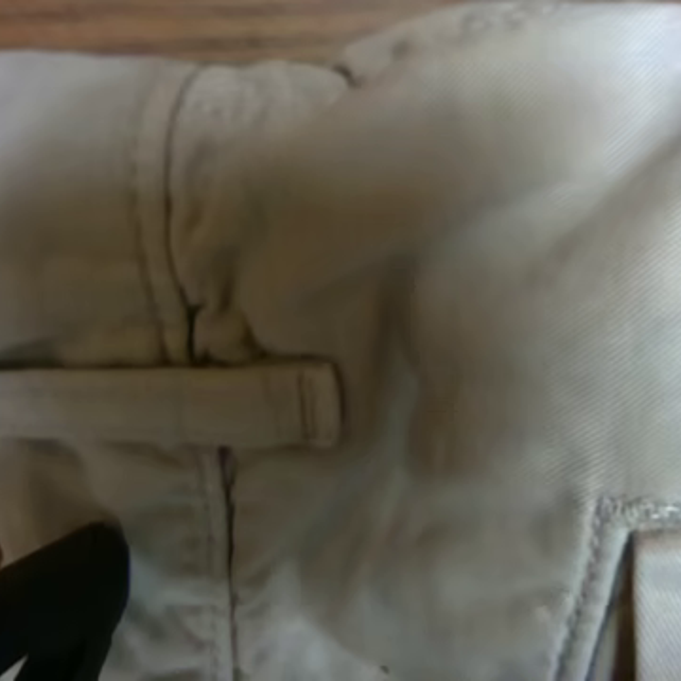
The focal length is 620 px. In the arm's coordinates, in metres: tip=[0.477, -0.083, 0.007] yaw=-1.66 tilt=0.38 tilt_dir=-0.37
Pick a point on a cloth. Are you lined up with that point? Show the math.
Cloth: at (541, 227)
Spot straight below the gripper: (418, 559)
Error right in the image ≈ 0.013 m
Error up in the image ≈ 0.048 m
Image right, in the arm's axes = (cos(yaw), sin(yaw)) = (cos(-1.66), sin(-1.66)) = (-0.089, -0.996)
Image up, in the arm's axes = (-sin(yaw), cos(yaw)) = (0.996, -0.089)
Move = error right · image right + error up · image up = 0.013 · (-0.089, -0.996) + 0.048 · (0.996, -0.089) = (0.047, -0.017) m
Goal = tip + move = (0.477, -0.083) + (0.047, -0.017) = (0.524, -0.100) m
Length of the move = √(0.047² + (-0.017)²) = 0.050 m
Lined up (within 0.02 m)? 0.050 ≥ 0.02, so no
